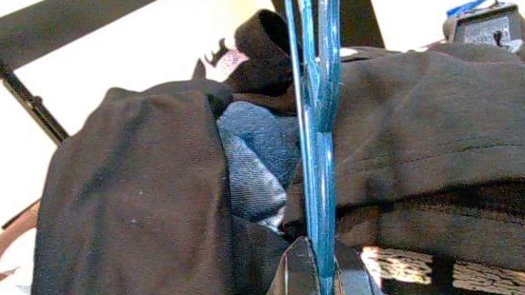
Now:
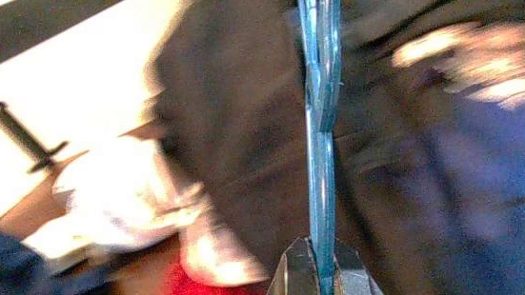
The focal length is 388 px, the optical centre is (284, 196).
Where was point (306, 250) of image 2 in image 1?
on the gripper
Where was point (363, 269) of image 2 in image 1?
on the gripper
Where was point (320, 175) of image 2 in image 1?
moved
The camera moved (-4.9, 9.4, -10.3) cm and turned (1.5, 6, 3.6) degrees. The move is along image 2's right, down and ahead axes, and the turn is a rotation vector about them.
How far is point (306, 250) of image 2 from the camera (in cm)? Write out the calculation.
Match in image 1: it moves with the camera, so can't triangulate
Depth by eye ≈ 9.5 cm
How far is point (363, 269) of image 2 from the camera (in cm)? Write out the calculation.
Match in image 1: it moves with the camera, so can't triangulate
Depth by eye ≈ 8.7 cm
